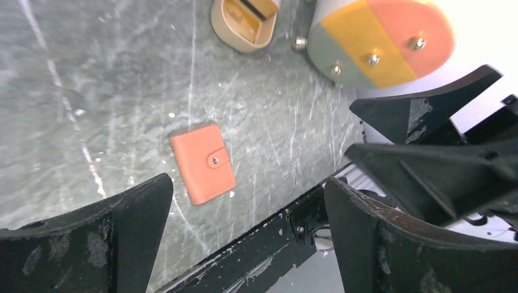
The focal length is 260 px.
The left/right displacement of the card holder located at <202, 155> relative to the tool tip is 7.8 cm to the left.
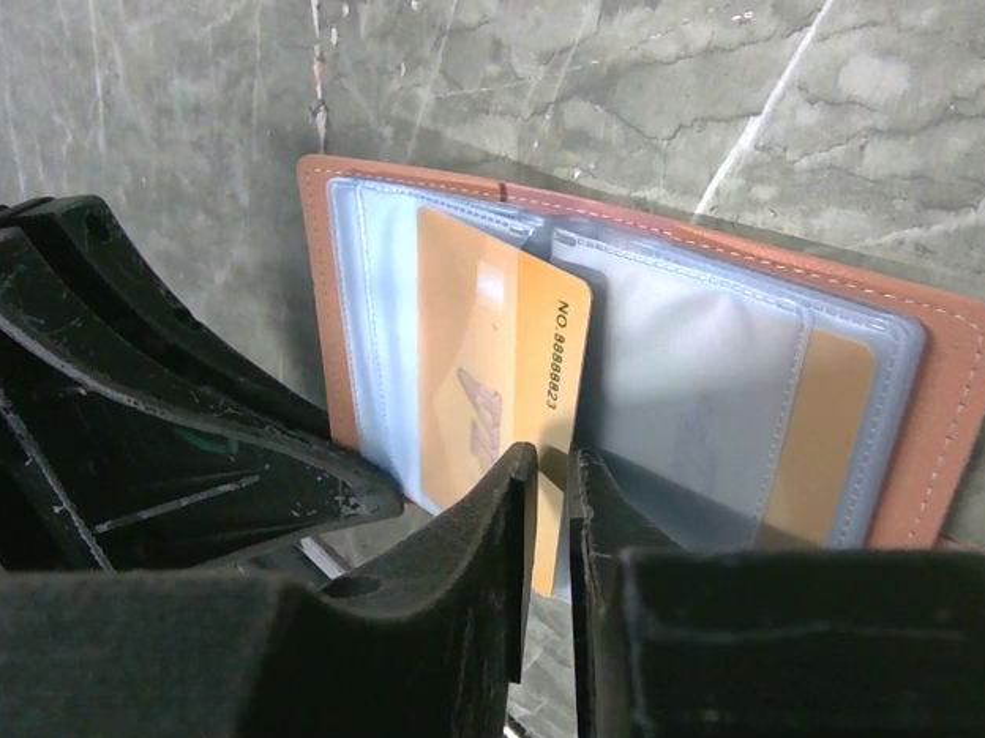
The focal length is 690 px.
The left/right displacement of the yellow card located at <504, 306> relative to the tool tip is 1.1 cm to the left.
